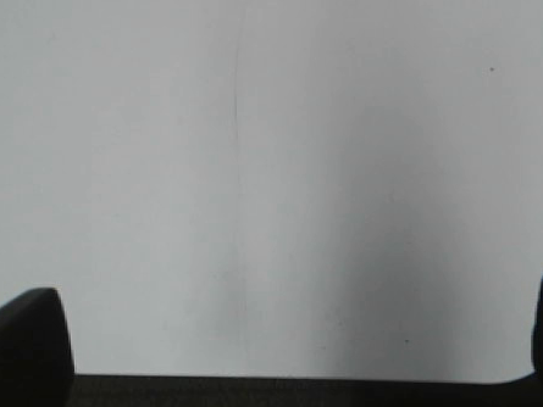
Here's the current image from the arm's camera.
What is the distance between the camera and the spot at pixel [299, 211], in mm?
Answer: 314 millimeters
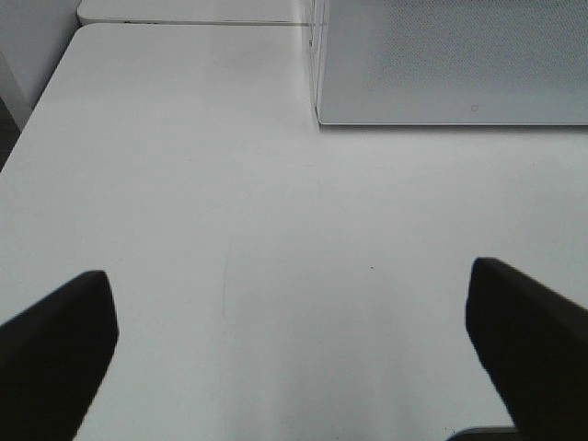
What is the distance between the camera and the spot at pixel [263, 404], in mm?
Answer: 353 millimeters
